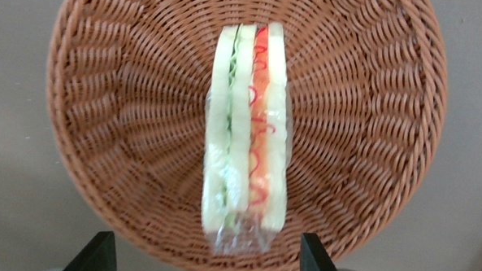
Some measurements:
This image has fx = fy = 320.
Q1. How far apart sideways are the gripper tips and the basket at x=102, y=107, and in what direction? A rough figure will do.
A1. left by 100 millimeters

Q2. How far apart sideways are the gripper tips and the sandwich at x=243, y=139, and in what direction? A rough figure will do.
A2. right by 18 millimeters

